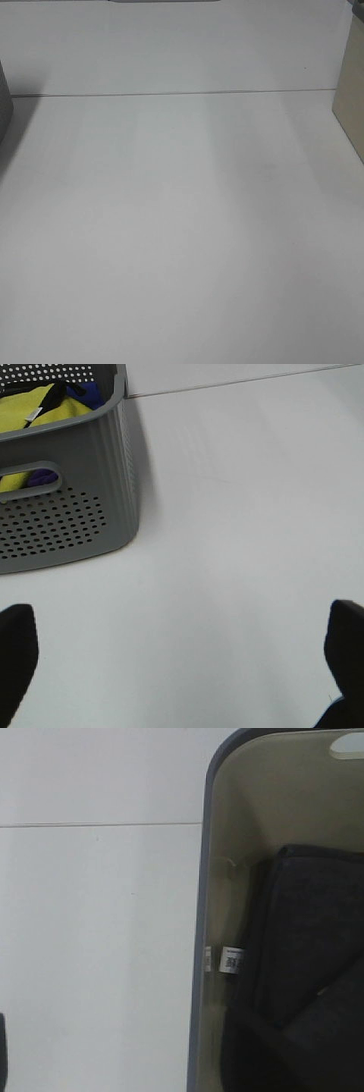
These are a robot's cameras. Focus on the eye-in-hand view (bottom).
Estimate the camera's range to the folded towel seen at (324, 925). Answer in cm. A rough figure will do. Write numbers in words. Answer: forty-six centimetres
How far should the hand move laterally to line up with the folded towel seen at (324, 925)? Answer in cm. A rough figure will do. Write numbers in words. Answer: right nineteen centimetres
